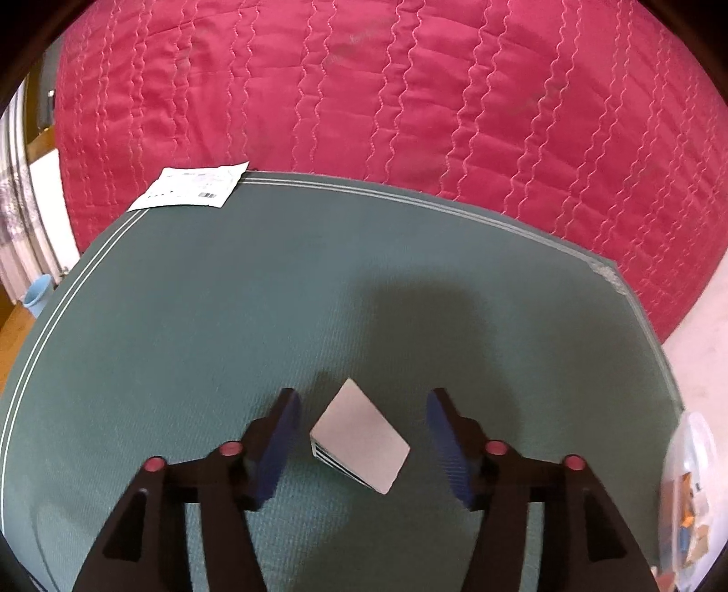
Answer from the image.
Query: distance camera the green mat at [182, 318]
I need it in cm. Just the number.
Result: 16.1
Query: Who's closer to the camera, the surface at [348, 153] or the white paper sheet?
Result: white paper sheet
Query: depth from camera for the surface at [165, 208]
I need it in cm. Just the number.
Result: 24.6
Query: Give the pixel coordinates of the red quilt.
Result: [364, 90]
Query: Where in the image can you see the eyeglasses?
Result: eyeglasses not found
